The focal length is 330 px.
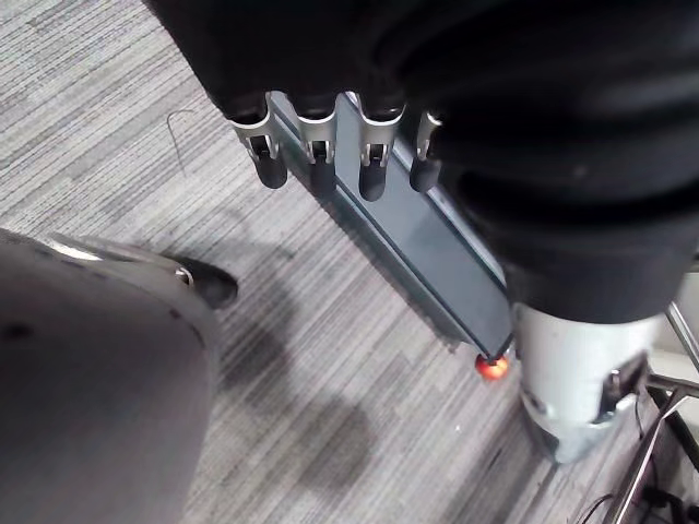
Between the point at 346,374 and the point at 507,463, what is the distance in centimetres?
41.1

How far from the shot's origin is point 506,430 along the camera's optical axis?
0.682m

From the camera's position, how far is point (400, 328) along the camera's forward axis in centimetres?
60.1

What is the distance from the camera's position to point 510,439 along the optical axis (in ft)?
2.251

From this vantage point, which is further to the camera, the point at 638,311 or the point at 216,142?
the point at 216,142

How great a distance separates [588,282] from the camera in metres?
0.078

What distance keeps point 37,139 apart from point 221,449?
49.1 centimetres

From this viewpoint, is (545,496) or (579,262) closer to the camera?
(579,262)

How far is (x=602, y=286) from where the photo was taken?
77mm

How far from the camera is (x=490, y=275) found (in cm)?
51.8

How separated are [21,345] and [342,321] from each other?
488mm

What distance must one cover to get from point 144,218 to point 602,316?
0.529 meters

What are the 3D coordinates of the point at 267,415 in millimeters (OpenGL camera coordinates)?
(-144, -225, -515)

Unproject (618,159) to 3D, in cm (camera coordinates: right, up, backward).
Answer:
(4.5, 1.9, -5.7)

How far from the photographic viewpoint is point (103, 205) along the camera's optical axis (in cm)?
44.5

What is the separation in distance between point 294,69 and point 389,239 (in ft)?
1.275

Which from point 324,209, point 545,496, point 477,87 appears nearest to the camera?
point 477,87

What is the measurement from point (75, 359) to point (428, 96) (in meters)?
0.118

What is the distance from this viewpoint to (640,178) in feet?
0.193

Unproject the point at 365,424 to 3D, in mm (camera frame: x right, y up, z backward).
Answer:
(11, -265, -573)

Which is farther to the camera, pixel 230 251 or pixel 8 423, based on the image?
pixel 230 251

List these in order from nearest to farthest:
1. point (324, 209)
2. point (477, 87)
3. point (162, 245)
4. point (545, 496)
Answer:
point (477, 87), point (162, 245), point (324, 209), point (545, 496)

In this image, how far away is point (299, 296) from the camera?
53.7cm
